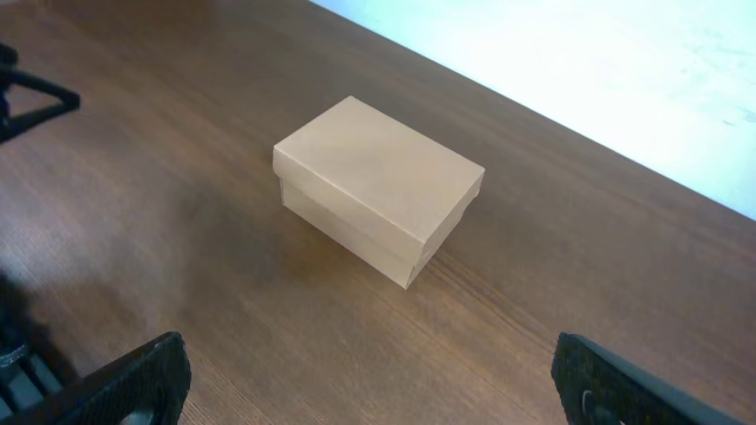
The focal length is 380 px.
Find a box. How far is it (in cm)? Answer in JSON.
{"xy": [379, 187], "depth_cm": 40.0}
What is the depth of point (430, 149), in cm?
44.7
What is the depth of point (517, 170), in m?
0.595
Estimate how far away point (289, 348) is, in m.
0.385
